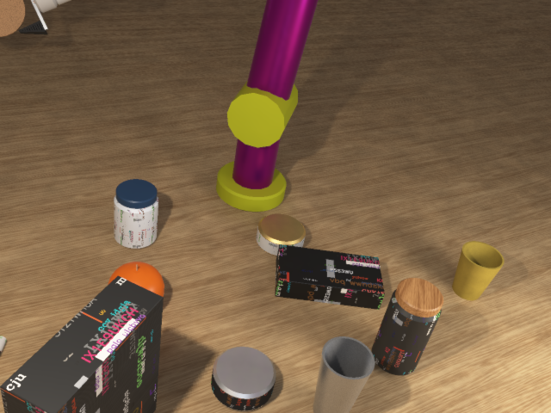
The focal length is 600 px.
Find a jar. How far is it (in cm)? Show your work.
Position in the image: (135, 213)
Opposite edges: (136, 179), (136, 248)
Span in pixels = 248 − 179 = 69 px
True span ≈ 11.4 cm
Distance from the camera = focal length × true span ÷ span in pixels = 600 × 11.4 ÷ 69 = 99.1 cm
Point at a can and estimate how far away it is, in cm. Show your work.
Position in the image: (279, 232)
Opposite edges: (256, 241), (302, 224)
Span in pixels = √((302 − 256)² + (241 − 224)²) = 49 px
True span ≈ 8.8 cm
Distance from the camera = focal length × true span ÷ span in pixels = 600 × 8.8 ÷ 49 = 107.8 cm
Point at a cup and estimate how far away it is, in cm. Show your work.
Position in the image: (473, 274)
Opposite edges: (470, 299), (486, 243)
Span in pixels = √((486 − 470)² + (299 − 243)²) = 58 px
True span ≈ 10.0 cm
Distance from the camera = focal length × true span ÷ span in pixels = 600 × 10.0 ÷ 58 = 103.4 cm
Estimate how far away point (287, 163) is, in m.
1.298
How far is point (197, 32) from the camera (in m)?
1.808
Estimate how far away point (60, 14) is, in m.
1.753
